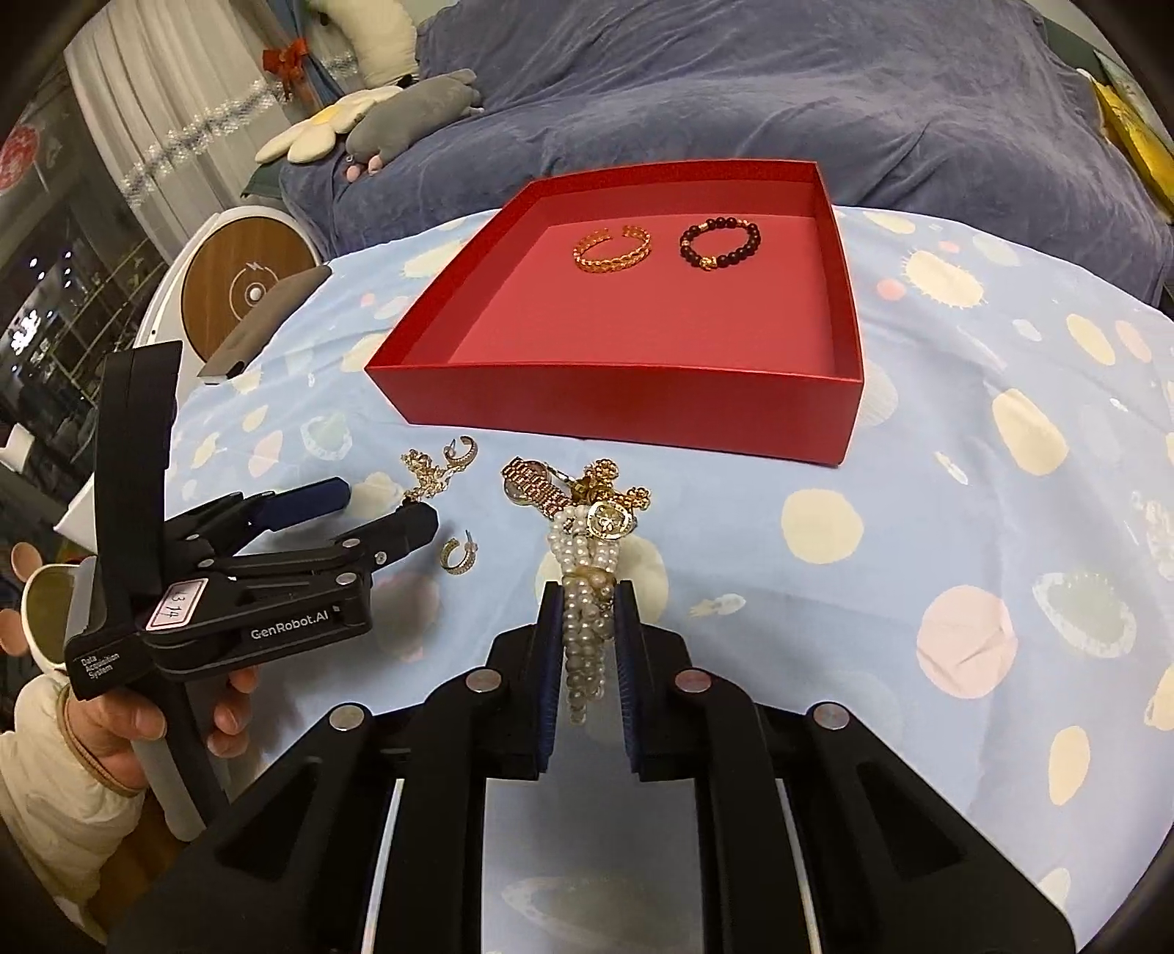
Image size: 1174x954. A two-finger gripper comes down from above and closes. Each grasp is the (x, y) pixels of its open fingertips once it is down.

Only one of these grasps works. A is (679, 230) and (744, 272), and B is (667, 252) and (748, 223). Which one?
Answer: A

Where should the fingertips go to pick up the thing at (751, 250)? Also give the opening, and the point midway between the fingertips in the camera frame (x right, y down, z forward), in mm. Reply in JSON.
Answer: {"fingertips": [[666, 247], [776, 244]], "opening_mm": 79, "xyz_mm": [95, -164, 281]}

